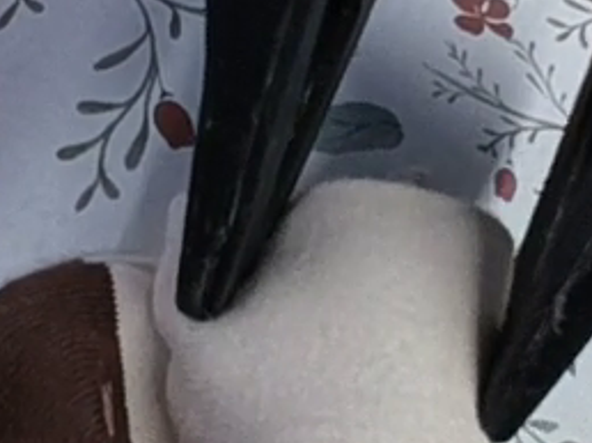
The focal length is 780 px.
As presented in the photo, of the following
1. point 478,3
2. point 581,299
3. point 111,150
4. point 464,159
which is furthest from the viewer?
point 478,3

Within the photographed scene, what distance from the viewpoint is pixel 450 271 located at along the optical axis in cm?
9.9

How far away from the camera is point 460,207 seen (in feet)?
0.34

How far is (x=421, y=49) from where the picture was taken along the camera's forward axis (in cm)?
17.2

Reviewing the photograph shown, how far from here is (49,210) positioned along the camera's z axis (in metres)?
0.13

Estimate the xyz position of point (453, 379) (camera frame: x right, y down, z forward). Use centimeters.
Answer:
(1.9, 1.9, 9.3)

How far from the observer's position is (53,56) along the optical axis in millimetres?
141

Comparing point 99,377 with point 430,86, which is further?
point 430,86

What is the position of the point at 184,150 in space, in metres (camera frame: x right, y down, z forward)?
(-0.020, -0.013, 0.141)

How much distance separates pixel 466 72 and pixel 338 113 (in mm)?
37

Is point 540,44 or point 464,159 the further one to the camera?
point 540,44

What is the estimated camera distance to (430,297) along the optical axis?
0.315ft

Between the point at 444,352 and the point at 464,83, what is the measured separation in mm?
93

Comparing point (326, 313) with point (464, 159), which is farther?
point (464, 159)

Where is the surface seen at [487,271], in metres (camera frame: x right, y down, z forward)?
(0.025, 0.007, 0.102)

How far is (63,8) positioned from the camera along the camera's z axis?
0.479 ft

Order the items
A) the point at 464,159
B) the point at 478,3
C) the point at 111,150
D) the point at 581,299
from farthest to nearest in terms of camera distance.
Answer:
the point at 478,3
the point at 464,159
the point at 111,150
the point at 581,299

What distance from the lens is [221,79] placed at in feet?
0.30

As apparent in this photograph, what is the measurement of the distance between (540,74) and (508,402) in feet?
0.36

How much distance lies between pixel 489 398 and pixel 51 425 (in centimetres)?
5.7

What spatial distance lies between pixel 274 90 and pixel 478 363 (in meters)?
0.04

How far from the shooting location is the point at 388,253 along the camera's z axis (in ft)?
0.32

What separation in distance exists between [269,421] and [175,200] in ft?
0.17
